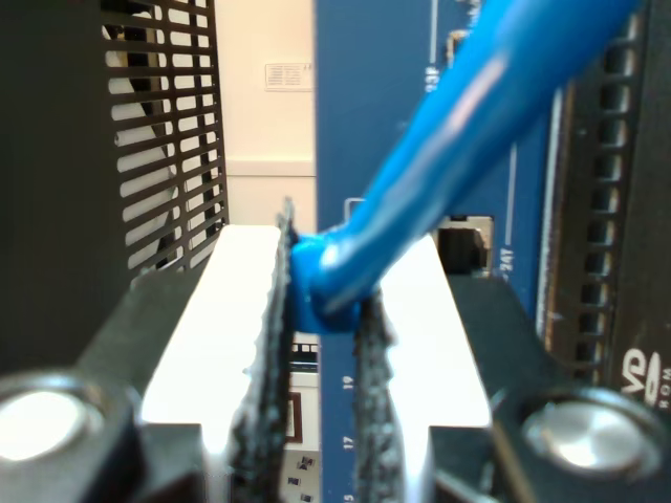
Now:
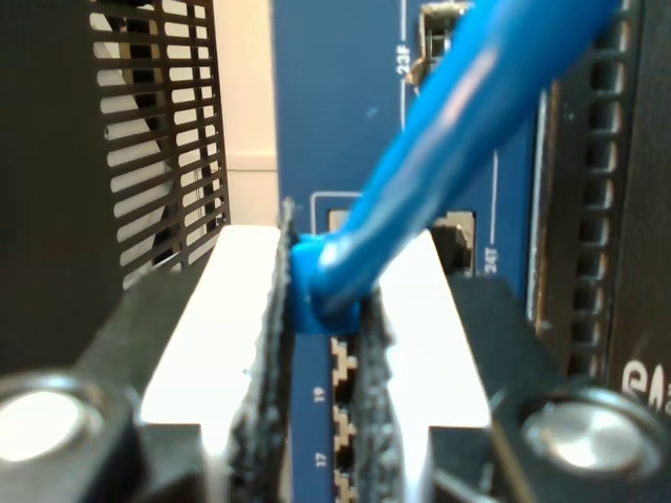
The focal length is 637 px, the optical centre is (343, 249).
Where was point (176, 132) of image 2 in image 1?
[180, 139]
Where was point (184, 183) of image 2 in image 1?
[187, 188]
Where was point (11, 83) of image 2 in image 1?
[29, 90]
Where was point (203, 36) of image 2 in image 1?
[205, 44]
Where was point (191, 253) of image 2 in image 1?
[193, 256]
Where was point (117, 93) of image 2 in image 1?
[127, 101]
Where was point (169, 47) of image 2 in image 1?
[174, 56]
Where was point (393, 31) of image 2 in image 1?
[423, 53]
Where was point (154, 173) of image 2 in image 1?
[159, 179]
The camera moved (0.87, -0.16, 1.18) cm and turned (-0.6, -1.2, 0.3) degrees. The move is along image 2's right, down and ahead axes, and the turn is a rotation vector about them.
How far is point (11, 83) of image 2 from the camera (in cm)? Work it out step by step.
Same point in image 1: (29, 90)
Lens distortion: small
Without the rotation = (29, 90) rotated by (0.6, 1.2, -0.3) degrees = (44, 86)
Disparity in x = 44 - 11 = 33 px
Pixels from centre = 44 - 343 = -299 px
Depth = (focal length * move right - pixels from centre * move ahead) / disparity = (637 * 0.87 - (-299) * 1.18) / 33 = (554.19 - (-352.82)) / 33 = 907.01 / 33 = 27.5 cm
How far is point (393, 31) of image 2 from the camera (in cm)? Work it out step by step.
Same point in image 1: (423, 53)
Lens distortion: small
Without the rotation = (423, 53) rotated by (0.6, 1.2, -0.3) degrees = (436, 45)
Disparity in x = 436 - 393 = 43 px
Pixels from centre = 436 - 343 = 93 px
Depth = (focal length * move right - pixels from centre * move ahead) / disparity = (637 * 0.87 - 93 * 1.18) / 43 = (554.19 - 109.74) / 43 = 444.45 / 43 = 10.3 cm
